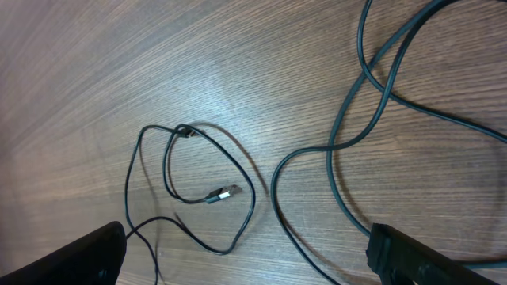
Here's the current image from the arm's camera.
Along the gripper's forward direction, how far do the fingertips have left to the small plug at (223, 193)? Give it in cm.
13.5
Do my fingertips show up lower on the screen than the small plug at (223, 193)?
yes
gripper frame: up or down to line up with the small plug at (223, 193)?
down
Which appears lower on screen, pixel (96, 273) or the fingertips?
pixel (96, 273)
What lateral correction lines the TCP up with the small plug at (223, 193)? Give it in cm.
left by 2.8
